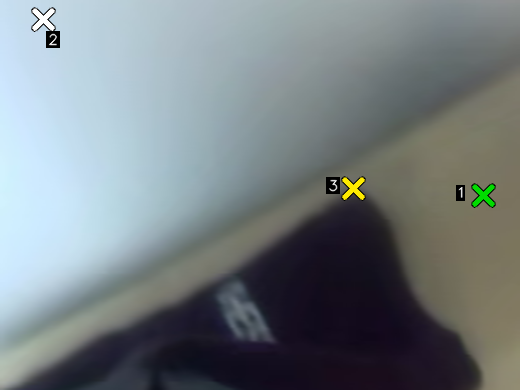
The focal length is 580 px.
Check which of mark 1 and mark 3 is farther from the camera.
mark 3
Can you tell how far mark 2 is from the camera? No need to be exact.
62cm
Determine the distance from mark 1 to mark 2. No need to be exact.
51cm
